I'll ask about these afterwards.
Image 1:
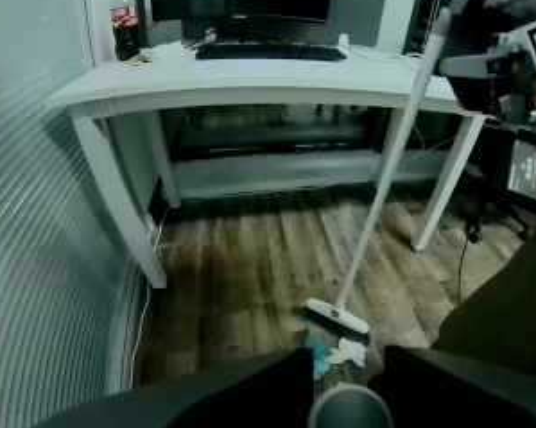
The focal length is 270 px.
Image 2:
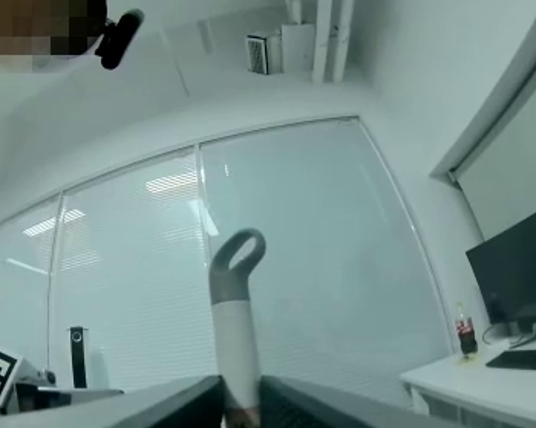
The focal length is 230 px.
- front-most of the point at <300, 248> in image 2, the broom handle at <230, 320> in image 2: the broom handle at <230, 320> in image 2
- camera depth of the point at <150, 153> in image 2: 60.4 in
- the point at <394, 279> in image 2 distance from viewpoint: 42.8 in
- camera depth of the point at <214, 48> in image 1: 30.1 in
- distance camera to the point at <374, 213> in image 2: 49.9 in
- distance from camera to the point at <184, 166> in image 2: 58.3 in
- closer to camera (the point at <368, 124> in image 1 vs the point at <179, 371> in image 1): the point at <179, 371> in image 1
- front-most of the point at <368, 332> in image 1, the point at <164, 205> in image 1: the point at <368, 332> in image 1
